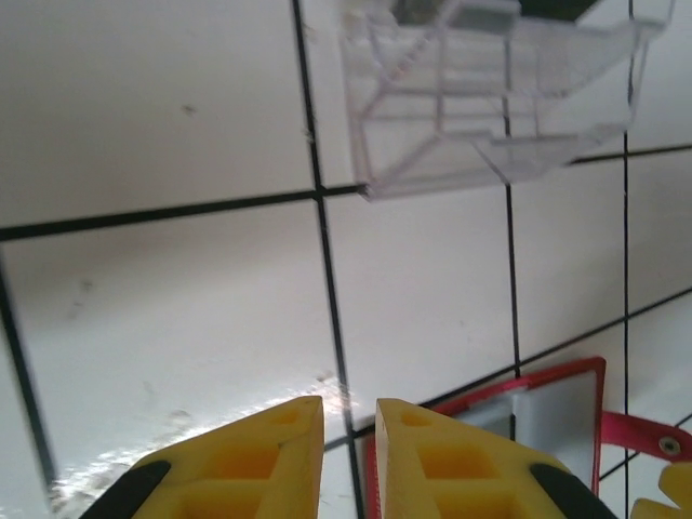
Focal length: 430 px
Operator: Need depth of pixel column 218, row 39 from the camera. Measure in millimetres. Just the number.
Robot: 136
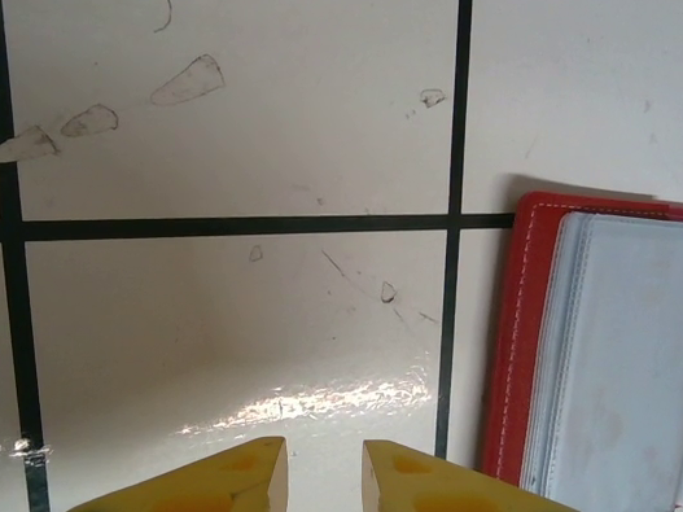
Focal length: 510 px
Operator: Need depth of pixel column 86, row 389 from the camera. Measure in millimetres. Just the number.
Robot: 104
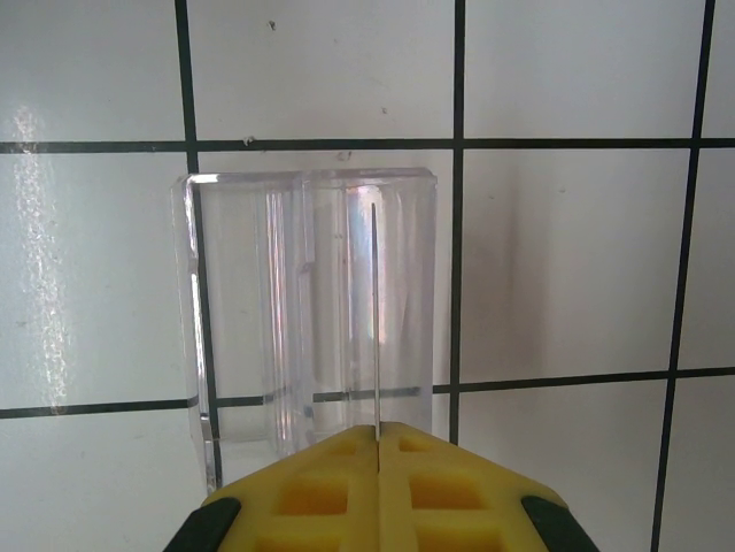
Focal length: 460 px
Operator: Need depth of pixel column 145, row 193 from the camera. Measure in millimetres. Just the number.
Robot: 166
